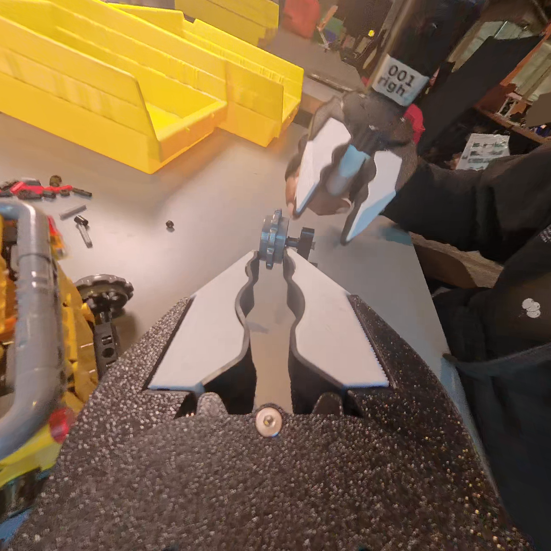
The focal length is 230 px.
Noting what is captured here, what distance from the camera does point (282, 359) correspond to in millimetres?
195

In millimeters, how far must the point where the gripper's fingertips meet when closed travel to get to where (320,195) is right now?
131

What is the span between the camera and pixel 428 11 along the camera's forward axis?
15.4 cm

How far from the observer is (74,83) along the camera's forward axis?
22.7cm

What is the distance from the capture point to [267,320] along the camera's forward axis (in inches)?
8.42

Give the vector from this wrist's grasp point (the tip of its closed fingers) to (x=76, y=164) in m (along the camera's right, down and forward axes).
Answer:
(-0.228, -0.113, 0.112)

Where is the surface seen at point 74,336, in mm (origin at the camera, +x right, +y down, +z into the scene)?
(-82, 25, 94)

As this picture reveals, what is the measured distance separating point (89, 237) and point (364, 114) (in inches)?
10.50

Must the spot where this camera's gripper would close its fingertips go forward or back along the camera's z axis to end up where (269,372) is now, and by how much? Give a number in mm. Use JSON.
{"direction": "forward", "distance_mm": 32}

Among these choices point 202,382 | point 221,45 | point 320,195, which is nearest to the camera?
point 202,382

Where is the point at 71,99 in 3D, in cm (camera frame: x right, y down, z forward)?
(-21.2, -18.3, 24.0)

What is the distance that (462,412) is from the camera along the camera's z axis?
0.21m

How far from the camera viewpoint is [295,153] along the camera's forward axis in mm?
468

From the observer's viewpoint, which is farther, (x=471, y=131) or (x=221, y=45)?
(x=471, y=131)

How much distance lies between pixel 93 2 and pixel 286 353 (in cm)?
55.0

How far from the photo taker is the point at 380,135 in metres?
0.20

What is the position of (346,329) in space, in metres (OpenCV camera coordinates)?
(0.025, 0.019, 0.081)

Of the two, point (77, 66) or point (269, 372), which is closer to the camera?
point (269, 372)

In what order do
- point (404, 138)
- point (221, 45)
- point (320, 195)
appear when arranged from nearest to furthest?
point (404, 138) < point (320, 195) < point (221, 45)

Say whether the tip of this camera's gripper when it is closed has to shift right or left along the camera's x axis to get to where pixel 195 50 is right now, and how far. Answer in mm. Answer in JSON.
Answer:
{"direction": "left", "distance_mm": 120}

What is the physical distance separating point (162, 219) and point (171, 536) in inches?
10.30

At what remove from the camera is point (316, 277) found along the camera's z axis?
0.11 m

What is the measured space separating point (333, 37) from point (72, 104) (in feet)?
13.13

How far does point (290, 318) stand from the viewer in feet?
0.73

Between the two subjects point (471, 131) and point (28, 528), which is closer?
point (28, 528)

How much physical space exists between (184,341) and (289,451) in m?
0.05

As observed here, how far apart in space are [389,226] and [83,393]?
419 mm
